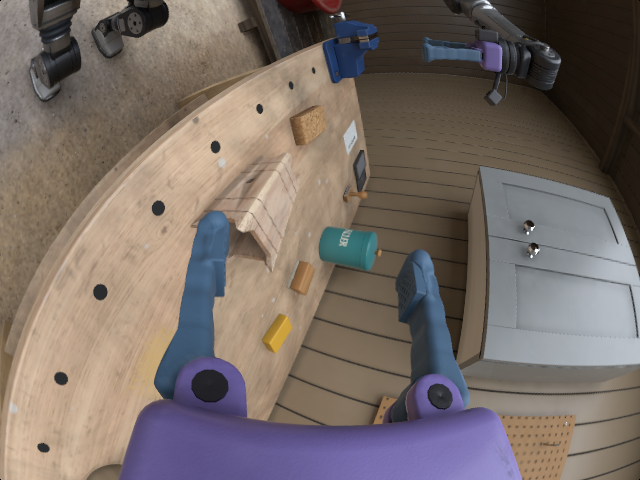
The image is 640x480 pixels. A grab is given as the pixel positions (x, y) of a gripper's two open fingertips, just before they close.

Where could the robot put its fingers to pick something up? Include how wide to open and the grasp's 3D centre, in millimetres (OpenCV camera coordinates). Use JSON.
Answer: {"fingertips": [[293, 295], [302, 259]], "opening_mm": 88, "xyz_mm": [-52, 88, 564]}

